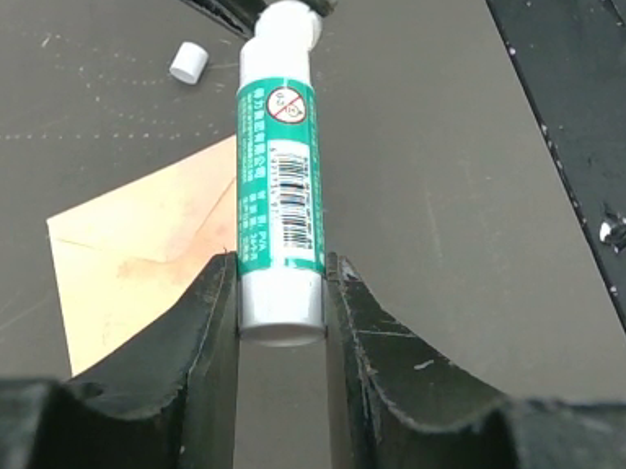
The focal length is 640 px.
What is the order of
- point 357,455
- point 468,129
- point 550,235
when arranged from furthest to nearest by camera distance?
point 468,129, point 550,235, point 357,455

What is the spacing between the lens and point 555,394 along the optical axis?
1.028 ft

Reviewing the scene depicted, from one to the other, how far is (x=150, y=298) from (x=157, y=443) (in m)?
0.331

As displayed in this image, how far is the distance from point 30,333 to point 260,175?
0.319 metres

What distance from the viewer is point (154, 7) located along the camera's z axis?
45.9cm

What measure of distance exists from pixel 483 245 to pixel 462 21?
0.471ft

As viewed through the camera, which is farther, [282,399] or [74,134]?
[74,134]

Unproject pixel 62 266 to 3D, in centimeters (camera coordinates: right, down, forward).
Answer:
(-16.2, 2.1, 40.6)

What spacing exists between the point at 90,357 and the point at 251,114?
0.924ft

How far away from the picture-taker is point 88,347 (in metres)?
0.383

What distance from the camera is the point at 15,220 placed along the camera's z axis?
0.429 metres

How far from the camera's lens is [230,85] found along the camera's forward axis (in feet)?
1.371

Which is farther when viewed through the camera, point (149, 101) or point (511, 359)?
point (149, 101)

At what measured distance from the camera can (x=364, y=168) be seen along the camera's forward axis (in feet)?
1.231

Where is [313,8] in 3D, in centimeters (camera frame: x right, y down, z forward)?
(0.0, -6.2, 17.1)

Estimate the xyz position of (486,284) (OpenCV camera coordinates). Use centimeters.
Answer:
(9.0, 2.5, 33.8)

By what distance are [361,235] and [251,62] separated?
0.219 meters

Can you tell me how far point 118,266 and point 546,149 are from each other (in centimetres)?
26.2

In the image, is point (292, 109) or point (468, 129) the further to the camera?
point (468, 129)

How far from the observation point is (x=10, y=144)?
0.452m

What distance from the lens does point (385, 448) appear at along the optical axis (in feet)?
0.239

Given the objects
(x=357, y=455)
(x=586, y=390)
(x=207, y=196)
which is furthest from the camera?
(x=207, y=196)

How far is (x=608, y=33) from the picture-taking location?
36.0cm
